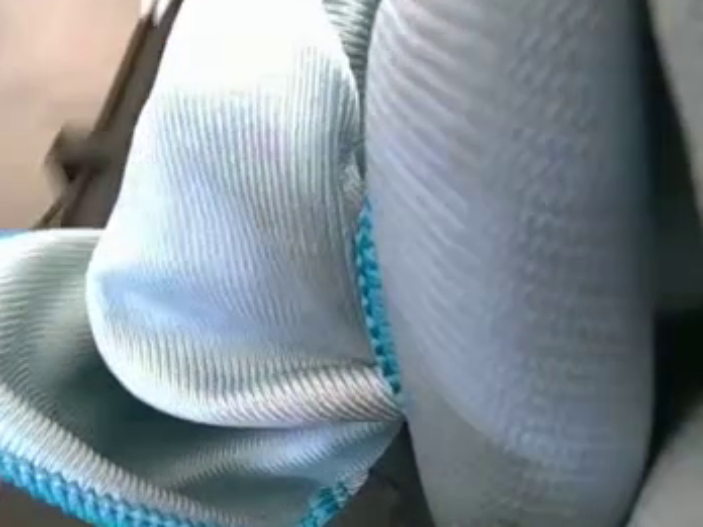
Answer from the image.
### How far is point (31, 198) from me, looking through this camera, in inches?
Around 56.1 in.

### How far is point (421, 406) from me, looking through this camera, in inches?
Around 3.0 in.

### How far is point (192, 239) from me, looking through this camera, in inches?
Around 4.1 in.

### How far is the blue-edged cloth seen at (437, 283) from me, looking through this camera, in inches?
Around 2.7 in.

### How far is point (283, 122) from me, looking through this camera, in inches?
Around 3.7 in.

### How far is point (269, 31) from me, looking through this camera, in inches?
Around 3.7 in.

